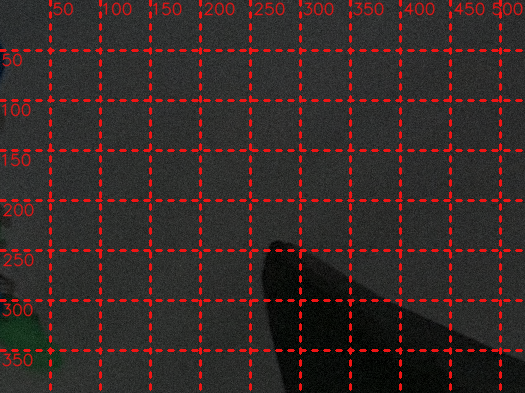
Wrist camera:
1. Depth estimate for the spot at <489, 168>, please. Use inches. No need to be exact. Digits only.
20
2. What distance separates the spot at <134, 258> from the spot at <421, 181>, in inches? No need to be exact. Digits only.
8
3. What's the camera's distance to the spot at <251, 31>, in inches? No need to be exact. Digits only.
23
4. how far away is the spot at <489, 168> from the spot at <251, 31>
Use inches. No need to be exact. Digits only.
8
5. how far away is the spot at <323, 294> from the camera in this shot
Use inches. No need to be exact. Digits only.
5
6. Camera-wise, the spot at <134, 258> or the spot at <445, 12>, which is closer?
spot at <134, 258>
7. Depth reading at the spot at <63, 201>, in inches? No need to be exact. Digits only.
19
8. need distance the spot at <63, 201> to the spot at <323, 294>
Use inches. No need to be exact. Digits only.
16
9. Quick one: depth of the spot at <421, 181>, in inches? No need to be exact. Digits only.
20
